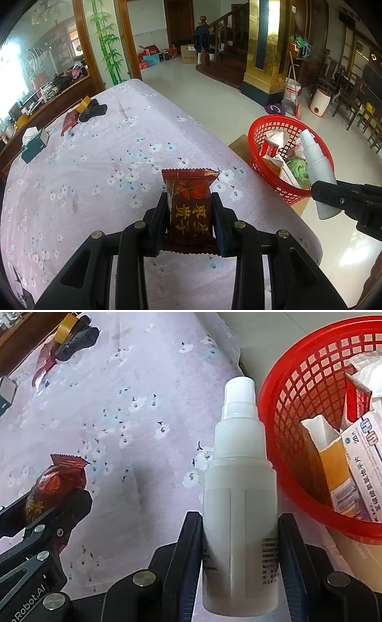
nearer the camera, the surface at (3, 546) or the white spray bottle near (240, 490) = white spray bottle near (240, 490)
the surface at (125, 442) depth (from camera) (millimeters) = 351
depth reading for the surface at (235, 577) (millimeters) = 102
distant one of the surface at (184, 532), the surface at (356, 387) = surface at (356, 387)
Euclidean the surface at (3, 546)–the white spray bottle near (240, 490) (millimeters) = 372
